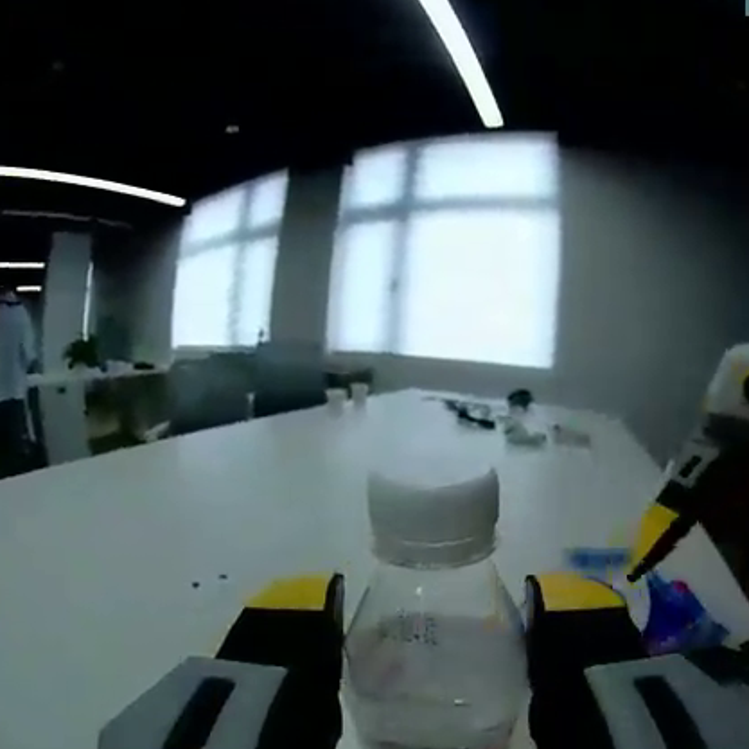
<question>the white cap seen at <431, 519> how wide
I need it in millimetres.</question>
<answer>Around 30 millimetres.</answer>
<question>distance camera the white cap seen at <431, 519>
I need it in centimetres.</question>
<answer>Around 8.3 centimetres.</answer>
